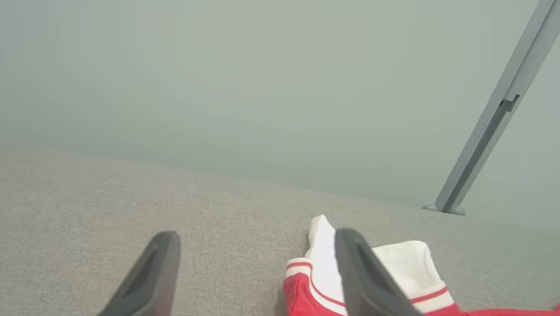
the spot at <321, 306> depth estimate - 25.8 centimetres.
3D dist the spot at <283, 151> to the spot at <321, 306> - 52.5 centimetres.
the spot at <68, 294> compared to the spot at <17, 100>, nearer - The spot at <68, 294>.
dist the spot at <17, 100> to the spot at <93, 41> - 17.7 centimetres.
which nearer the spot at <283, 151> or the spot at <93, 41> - The spot at <93, 41>.
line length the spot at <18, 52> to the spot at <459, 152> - 83.3 centimetres.
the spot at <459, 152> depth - 82.2 centimetres.
